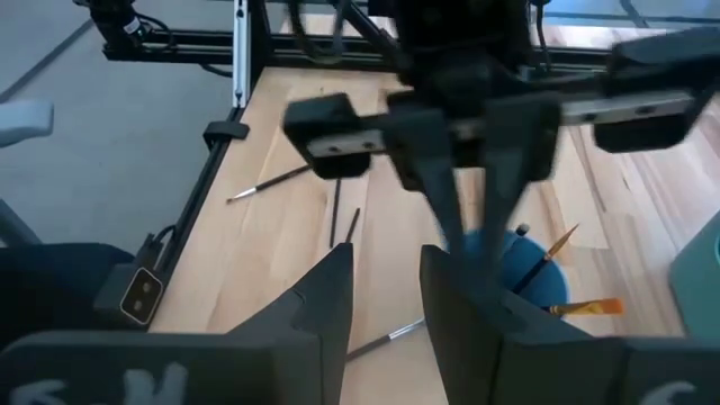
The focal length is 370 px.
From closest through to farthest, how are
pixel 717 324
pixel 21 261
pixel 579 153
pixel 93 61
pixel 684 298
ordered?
pixel 717 324
pixel 684 298
pixel 579 153
pixel 21 261
pixel 93 61

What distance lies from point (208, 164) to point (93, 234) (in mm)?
1214

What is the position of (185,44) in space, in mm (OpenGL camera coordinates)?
(-305, 283, -640)

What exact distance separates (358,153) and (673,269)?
36.6cm

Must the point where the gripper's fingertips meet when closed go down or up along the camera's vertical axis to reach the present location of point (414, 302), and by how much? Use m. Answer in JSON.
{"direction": "down", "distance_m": 0.079}

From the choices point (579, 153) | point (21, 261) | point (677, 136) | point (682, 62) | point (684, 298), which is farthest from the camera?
point (21, 261)

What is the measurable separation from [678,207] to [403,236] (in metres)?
0.33

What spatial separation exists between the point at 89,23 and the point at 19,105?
7.462 ft

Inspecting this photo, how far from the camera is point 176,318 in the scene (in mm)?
357

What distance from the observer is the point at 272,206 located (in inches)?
17.21

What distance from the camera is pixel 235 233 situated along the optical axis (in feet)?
1.36

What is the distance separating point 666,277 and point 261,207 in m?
0.45

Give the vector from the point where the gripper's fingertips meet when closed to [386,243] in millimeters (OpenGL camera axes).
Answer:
(22, -25, -295)

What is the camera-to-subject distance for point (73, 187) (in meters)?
1.51

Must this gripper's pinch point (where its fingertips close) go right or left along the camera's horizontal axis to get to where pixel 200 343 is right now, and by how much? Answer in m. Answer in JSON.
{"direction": "left", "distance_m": 0.025}

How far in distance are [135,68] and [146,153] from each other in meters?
0.74

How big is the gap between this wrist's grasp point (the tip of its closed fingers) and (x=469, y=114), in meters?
0.10

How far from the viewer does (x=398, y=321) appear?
352mm

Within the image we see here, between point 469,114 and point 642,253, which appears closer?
point 469,114

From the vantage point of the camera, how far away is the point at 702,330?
1.046 ft

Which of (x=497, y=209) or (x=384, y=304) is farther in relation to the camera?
(x=384, y=304)

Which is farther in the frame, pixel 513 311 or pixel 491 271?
pixel 491 271

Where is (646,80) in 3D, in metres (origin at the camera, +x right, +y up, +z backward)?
(0.116, 0.050, -0.145)

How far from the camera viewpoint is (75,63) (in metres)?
2.06

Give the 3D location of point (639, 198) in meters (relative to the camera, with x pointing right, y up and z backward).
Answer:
(0.342, 0.007, -0.437)

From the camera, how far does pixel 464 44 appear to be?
167mm

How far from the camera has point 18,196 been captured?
4.881ft
